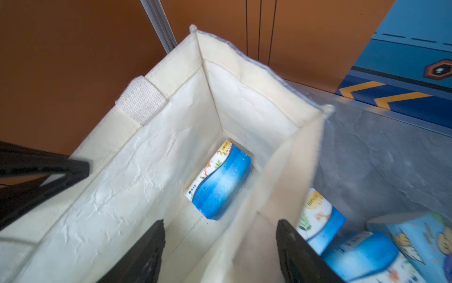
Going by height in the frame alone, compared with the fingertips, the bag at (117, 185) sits higher.
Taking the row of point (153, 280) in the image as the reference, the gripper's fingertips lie above it.
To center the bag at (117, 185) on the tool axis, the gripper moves 5.0 in left and 1.8 in down.
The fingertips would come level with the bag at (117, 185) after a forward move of 3.3 in.
